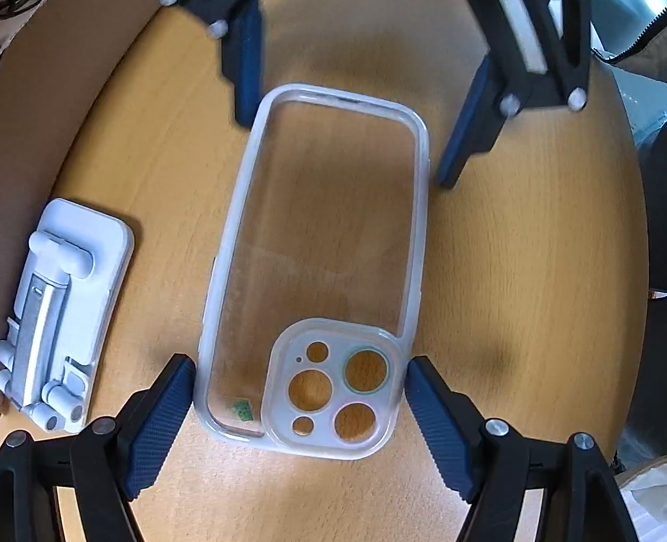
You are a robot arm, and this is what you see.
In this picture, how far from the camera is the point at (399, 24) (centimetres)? roughly 16.2 centimetres
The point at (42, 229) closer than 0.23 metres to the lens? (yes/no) yes
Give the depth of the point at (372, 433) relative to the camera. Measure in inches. roughly 4.5 inches
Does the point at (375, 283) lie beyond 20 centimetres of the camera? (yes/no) no
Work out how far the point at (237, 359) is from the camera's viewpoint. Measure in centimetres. roughly 13.1 centimetres
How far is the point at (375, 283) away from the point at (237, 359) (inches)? roughly 2.6 inches
